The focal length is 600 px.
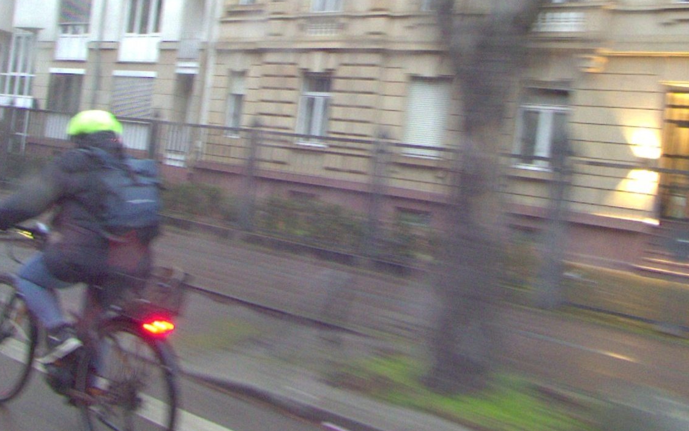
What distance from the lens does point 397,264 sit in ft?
30.3

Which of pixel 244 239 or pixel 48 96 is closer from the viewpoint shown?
pixel 244 239

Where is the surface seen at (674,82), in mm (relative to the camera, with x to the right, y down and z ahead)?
(6864, -2660, 12638)

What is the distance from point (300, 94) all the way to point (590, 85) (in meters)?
7.74

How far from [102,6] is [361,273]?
1736 cm

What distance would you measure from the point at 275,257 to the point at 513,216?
5.82 meters

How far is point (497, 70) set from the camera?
4245 mm

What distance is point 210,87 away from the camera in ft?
62.3

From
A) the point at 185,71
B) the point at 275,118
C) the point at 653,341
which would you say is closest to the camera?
the point at 653,341

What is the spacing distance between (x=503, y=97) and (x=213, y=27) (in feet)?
53.7

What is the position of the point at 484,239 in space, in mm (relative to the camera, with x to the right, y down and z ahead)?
(973, 160, 4249)

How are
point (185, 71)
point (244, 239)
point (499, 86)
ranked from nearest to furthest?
point (499, 86), point (244, 239), point (185, 71)

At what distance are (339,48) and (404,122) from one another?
8.88ft

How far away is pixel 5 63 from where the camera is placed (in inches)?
1020

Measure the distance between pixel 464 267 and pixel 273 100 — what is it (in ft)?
45.8

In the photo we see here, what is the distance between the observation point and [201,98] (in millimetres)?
19170

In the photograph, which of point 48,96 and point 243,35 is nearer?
point 243,35

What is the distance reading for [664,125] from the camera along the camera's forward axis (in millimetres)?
14315

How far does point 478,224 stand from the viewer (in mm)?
4282

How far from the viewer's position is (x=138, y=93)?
20621 millimetres

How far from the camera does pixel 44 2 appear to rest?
23.1 meters

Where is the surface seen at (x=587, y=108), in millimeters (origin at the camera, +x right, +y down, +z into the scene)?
(5378, -2296, 13430)

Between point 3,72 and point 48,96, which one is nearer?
point 48,96
